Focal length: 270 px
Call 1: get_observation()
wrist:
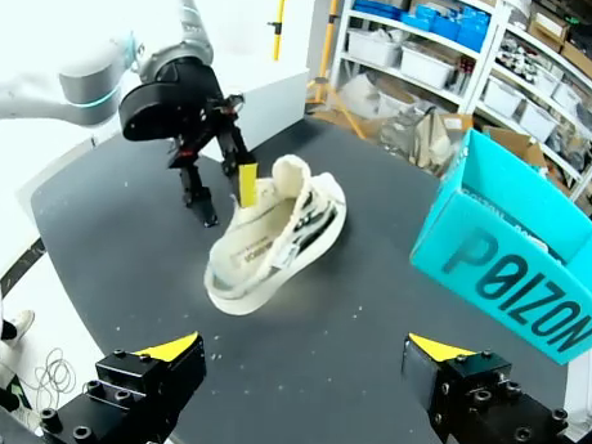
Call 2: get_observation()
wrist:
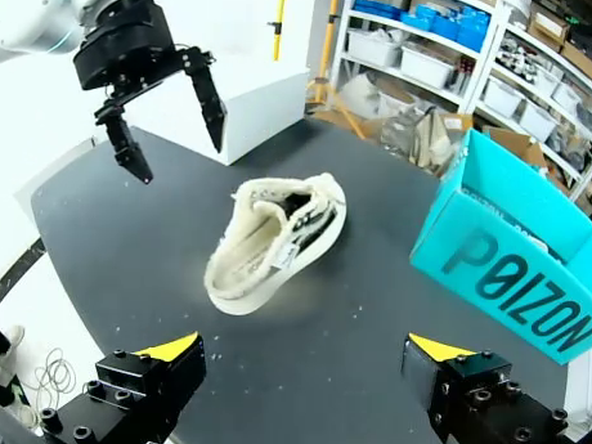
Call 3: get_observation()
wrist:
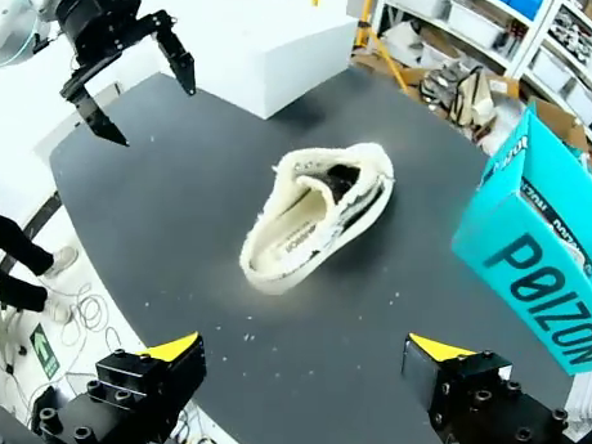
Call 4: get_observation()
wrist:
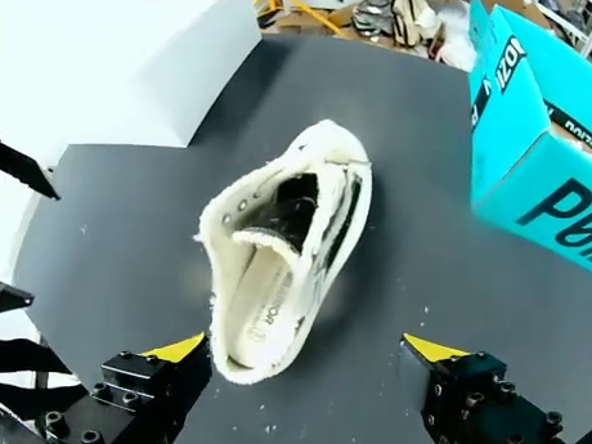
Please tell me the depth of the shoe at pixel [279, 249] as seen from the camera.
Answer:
Roughly 7.2 in.
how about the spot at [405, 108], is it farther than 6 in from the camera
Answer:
yes
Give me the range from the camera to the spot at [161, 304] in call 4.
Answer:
Estimated at 10.7 in.
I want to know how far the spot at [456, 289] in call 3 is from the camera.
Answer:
13.0 in.
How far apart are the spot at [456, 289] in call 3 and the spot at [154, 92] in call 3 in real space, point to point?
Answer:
About 27.8 in, straight-line.
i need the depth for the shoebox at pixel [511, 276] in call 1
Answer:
Looks like 11.1 in.
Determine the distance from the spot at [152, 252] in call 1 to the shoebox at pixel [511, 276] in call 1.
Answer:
Around 20.5 in, point to point.
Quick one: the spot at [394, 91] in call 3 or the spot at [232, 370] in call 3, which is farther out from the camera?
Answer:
Looks like the spot at [394, 91] in call 3.
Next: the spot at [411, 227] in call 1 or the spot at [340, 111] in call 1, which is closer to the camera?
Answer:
Going with the spot at [411, 227] in call 1.
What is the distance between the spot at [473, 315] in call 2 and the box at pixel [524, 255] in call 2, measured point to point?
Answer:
Looks like 5.3 in.
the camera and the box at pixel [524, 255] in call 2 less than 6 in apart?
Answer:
no
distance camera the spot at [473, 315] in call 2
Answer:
Depth: 13.3 in.
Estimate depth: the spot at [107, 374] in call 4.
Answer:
Its depth is about 2.4 in.
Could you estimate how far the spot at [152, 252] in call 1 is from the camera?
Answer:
I'd say 14.4 in.
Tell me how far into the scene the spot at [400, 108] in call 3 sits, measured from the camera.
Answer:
The camera is 20.5 in from the spot at [400, 108] in call 3.
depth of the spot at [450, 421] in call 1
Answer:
Roughly 2.3 in from the viewpoint.
